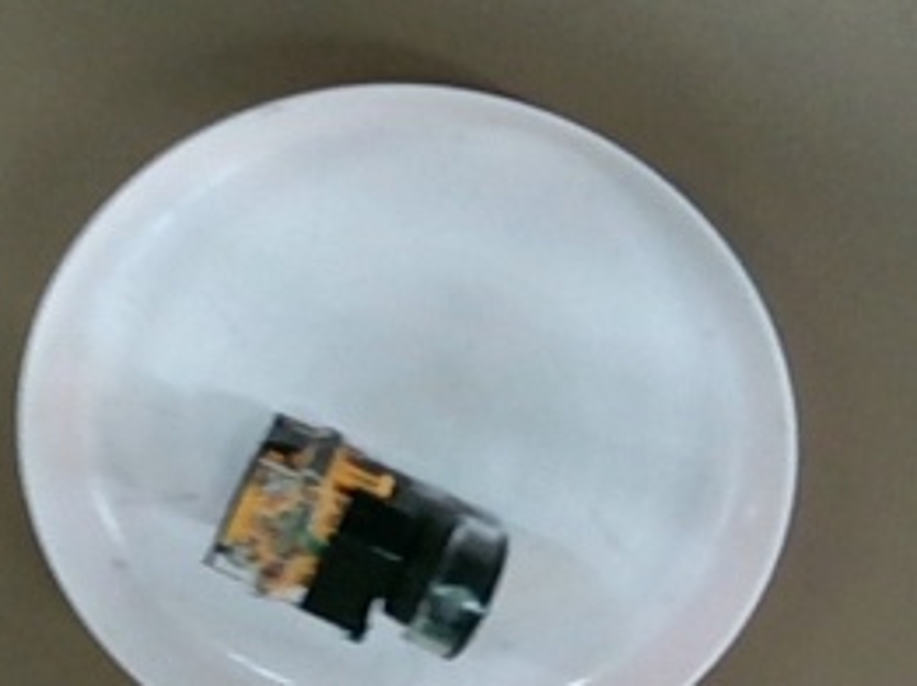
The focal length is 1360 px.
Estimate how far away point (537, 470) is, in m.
0.336
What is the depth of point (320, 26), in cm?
29.9
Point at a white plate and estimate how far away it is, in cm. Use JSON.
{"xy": [432, 271], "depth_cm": 31.5}
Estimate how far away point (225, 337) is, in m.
0.327
